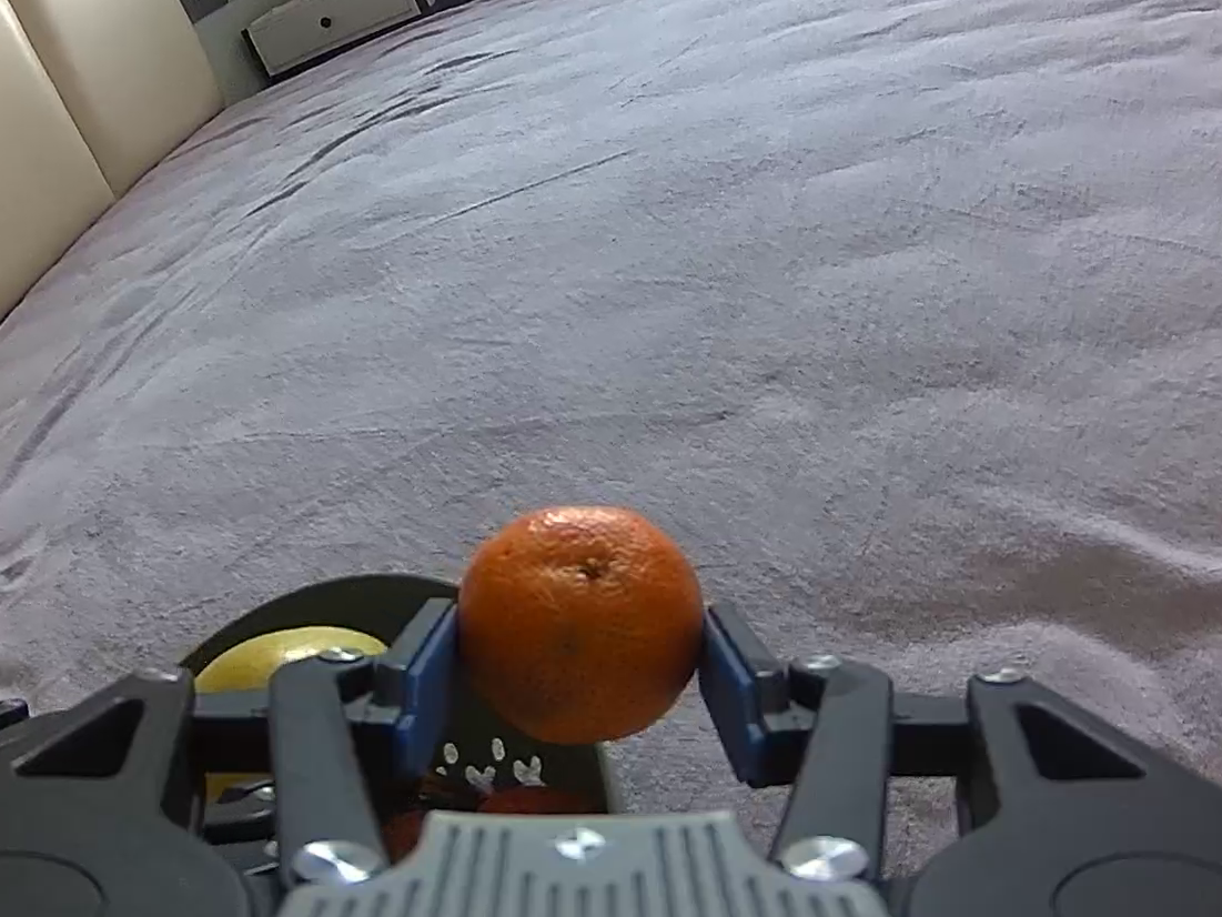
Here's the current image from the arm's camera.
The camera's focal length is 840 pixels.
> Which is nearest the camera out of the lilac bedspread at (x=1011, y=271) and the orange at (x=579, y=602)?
The orange
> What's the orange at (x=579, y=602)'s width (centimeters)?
4.0 centimeters
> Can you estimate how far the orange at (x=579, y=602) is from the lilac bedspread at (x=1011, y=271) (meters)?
0.334 meters
